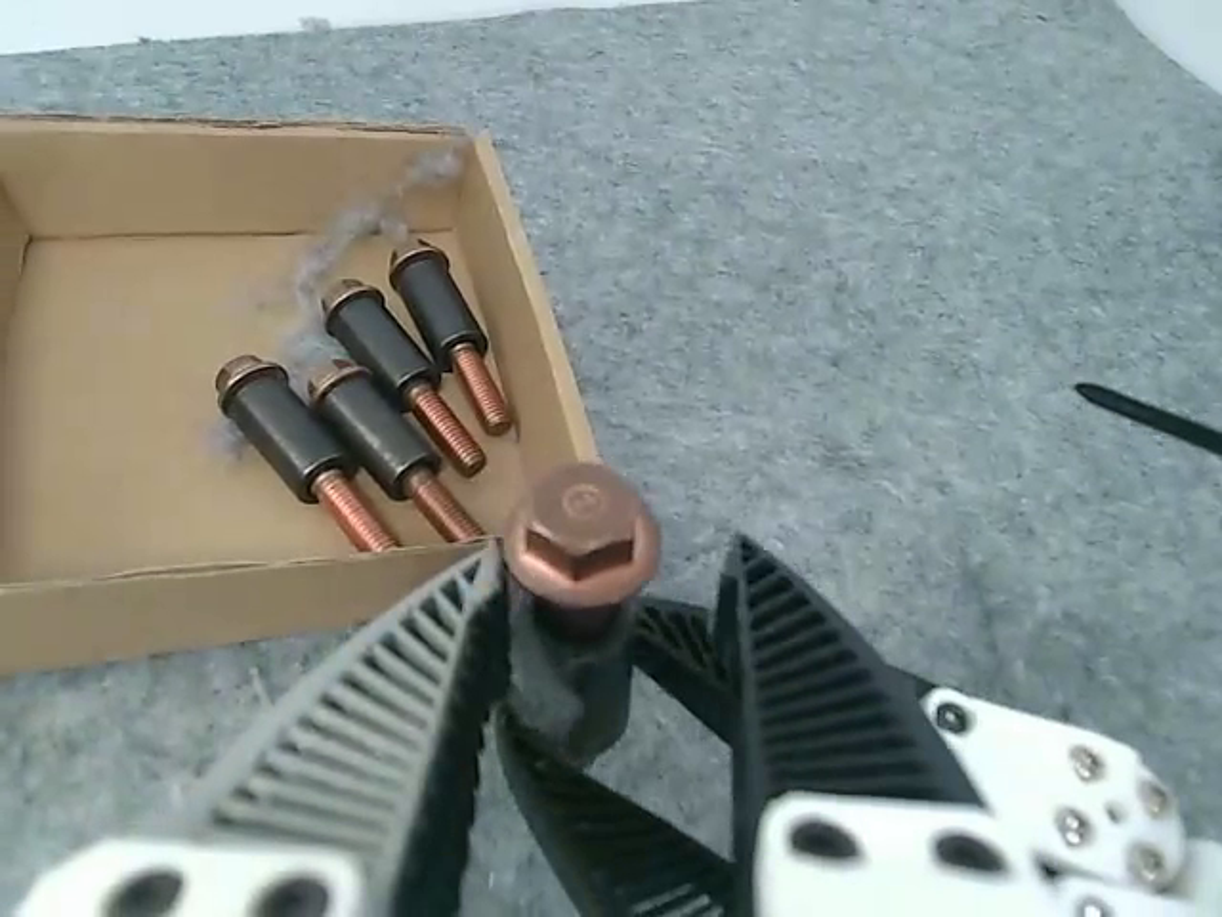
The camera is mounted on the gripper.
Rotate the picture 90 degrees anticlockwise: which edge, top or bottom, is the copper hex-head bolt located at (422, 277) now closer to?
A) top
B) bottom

B) bottom

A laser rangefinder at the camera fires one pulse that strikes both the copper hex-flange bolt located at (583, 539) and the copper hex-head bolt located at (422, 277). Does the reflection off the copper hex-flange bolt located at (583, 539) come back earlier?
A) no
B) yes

B) yes

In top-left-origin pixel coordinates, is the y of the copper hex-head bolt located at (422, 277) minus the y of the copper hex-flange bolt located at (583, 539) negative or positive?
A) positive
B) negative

B) negative

